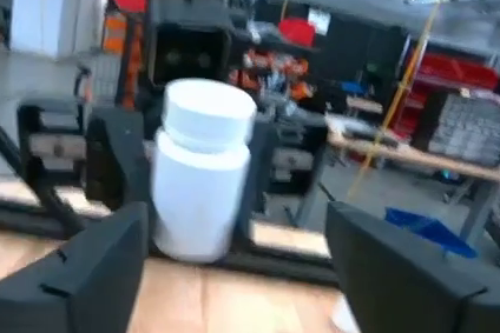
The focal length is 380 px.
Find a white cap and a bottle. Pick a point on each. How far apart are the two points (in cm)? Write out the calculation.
White cap: pixel (210, 107), depth ≈ 14.5 cm
Bottle: pixel (202, 154), depth ≈ 14.9 cm
Offset in the image plane ≈ 1.8 cm
Depth offset = 14.9 - 14.5 = 0.4 cm
Distance = √(offset in the image plane² + depth offset²) = √(1.8² + 0.4²) = 1.8 cm
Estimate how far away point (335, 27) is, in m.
4.18
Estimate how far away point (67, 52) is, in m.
5.24
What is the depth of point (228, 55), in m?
0.22
